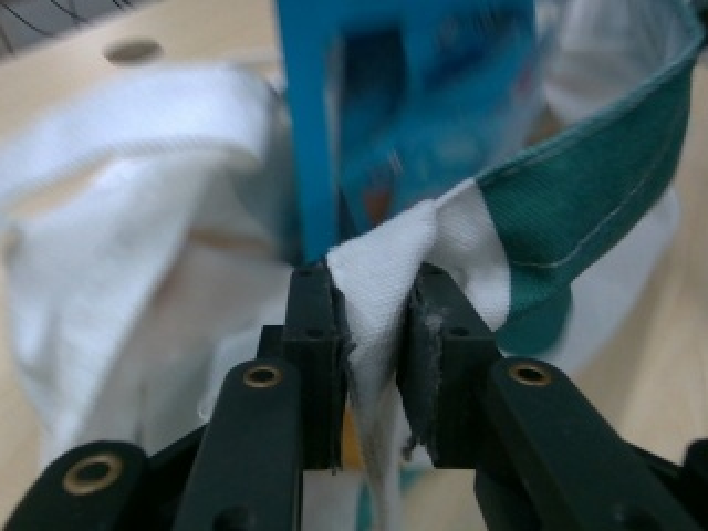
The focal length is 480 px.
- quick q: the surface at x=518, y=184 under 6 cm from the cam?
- No.
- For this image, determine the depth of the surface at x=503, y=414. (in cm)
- ~6.5 cm.
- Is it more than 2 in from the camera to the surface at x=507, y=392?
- Yes.
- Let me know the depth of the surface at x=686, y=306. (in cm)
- ~24.9 cm.
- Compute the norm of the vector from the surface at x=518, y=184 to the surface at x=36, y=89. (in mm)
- ~407 mm.
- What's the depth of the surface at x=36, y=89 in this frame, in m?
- ~0.373 m.
